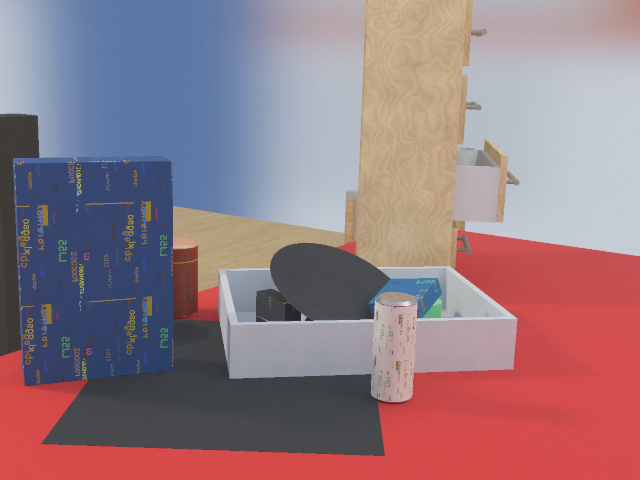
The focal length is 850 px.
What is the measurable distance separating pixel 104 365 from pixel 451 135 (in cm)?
70.4

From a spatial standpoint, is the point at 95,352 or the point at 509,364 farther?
the point at 509,364

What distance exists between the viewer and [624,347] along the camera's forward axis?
4.320ft

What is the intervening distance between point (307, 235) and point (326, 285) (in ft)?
16.529

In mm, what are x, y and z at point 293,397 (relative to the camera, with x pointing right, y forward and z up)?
(-34, 1083, -200)

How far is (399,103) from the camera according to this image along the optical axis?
1461 millimetres

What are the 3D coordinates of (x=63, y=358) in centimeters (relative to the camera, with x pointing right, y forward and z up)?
(-33.2, 110.1, -15.3)

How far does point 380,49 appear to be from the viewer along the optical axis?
1.445m

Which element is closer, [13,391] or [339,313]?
[13,391]

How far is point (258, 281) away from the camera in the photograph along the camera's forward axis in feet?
4.646

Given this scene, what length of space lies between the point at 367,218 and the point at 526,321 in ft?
1.066

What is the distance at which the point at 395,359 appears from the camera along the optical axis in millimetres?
1054

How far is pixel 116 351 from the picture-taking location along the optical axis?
1.125m

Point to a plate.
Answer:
[326,281]

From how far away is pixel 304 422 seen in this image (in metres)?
1.010

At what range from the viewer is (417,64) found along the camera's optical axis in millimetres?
1445

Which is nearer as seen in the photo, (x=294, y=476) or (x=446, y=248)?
(x=294, y=476)

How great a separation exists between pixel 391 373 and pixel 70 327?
0.415 meters
